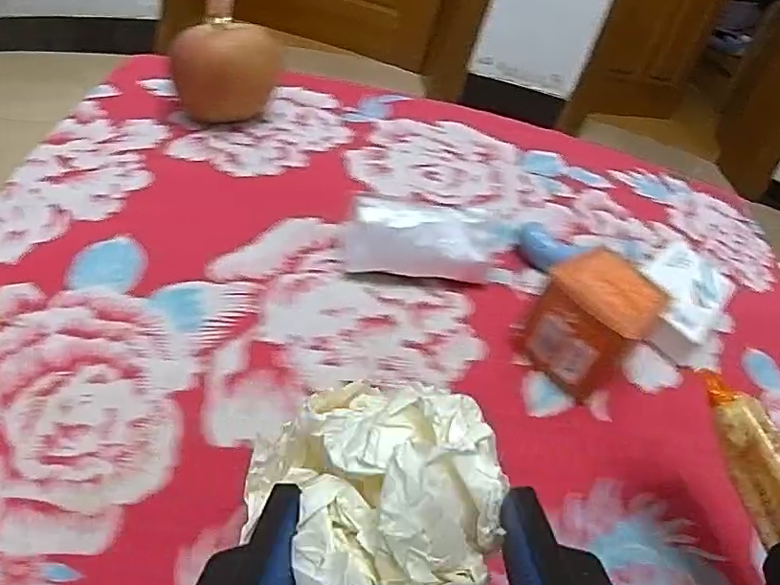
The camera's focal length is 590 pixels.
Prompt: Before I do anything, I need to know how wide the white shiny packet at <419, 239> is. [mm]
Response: Something like 32 millimetres.

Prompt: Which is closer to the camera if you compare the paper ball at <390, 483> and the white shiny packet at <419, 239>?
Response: The paper ball is nearer.

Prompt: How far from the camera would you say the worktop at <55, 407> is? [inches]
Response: Somewhere near 7.0 inches.

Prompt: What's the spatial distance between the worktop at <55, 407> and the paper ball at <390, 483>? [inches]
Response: 5.5 inches or so.

